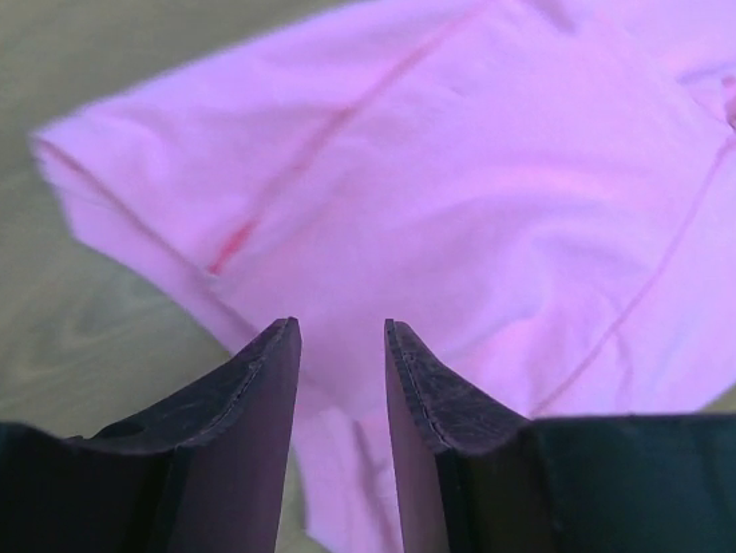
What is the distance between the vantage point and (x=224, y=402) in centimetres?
8.7

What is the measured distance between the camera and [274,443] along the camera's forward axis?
111 mm

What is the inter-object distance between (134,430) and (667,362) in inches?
9.11

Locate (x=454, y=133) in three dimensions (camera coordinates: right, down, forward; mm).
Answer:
(34, -57, 207)

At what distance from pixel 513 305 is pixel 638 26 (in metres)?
0.125

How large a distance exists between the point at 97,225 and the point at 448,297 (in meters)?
0.139

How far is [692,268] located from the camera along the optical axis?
0.756 ft

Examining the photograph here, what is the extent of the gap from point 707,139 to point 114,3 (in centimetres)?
24.4

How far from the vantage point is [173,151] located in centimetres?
19.0

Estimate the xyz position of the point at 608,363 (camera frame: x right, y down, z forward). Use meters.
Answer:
(0.104, 0.038, 0.228)

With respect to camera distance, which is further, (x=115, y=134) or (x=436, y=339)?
(x=436, y=339)

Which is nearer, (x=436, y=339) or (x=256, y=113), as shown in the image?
(x=256, y=113)

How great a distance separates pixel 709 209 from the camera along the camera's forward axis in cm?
22.9

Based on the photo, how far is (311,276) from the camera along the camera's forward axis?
20.5 centimetres

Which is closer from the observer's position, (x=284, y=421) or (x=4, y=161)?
(x=284, y=421)

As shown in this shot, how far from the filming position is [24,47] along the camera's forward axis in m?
0.183

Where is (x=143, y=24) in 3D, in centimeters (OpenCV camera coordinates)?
(-8.2, -9.2, 18.7)

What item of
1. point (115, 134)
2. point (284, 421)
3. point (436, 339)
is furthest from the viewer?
point (436, 339)

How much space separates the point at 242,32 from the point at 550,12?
12.0 cm

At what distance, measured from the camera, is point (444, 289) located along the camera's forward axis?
0.214 m

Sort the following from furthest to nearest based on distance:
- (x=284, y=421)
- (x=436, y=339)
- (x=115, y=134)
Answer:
(x=436, y=339) > (x=115, y=134) > (x=284, y=421)

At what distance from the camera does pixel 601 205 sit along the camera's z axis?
0.221 m

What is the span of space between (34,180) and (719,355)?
0.296m
